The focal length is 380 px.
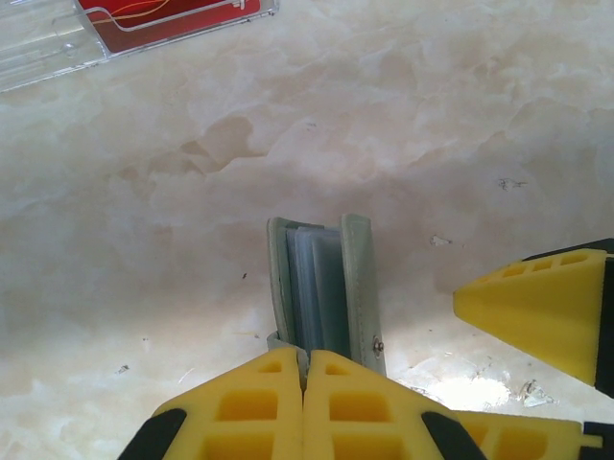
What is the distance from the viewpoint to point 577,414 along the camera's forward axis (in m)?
0.200

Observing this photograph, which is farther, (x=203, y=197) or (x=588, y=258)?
(x=203, y=197)

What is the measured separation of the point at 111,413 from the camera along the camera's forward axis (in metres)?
0.190

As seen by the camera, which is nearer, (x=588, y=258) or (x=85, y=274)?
(x=588, y=258)

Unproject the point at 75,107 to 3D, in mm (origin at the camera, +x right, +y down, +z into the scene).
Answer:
(-122, -68, 203)

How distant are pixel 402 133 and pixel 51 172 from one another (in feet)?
0.628

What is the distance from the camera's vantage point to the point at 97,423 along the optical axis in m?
0.190

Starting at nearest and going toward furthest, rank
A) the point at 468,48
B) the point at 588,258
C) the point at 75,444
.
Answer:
the point at 588,258 < the point at 75,444 < the point at 468,48

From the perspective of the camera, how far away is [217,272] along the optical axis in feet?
0.653

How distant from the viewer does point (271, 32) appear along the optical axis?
21.1cm

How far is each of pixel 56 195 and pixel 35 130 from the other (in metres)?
0.037

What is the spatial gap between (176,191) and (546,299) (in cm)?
18.2

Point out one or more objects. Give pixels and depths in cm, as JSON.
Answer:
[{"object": "table", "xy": [432, 115], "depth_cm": 21.1}, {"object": "box", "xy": [48, 49], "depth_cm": 20.5}, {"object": "glossy reddish card", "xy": [164, 19], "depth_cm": 19.5}]

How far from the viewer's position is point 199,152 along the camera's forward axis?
0.204m

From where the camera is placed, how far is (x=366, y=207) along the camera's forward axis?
0.205 meters

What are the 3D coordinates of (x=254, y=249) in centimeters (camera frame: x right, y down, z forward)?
(-2.4, 0.9, 20.1)

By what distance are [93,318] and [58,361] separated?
0.028 metres

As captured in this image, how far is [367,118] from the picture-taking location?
20.9 cm
